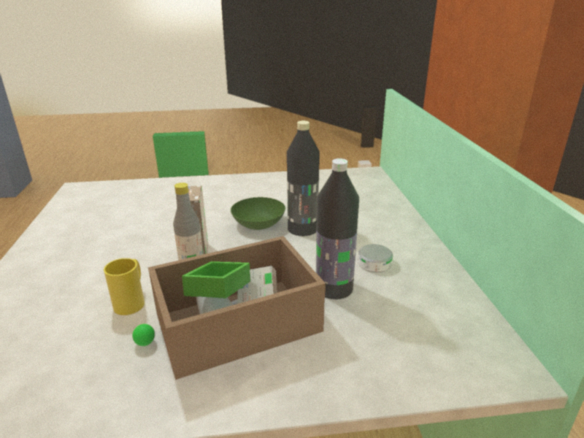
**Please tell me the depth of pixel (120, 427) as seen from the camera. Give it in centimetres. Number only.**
71.7

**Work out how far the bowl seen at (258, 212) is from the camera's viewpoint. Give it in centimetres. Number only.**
135.8

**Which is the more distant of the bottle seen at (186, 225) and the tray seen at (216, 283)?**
bottle

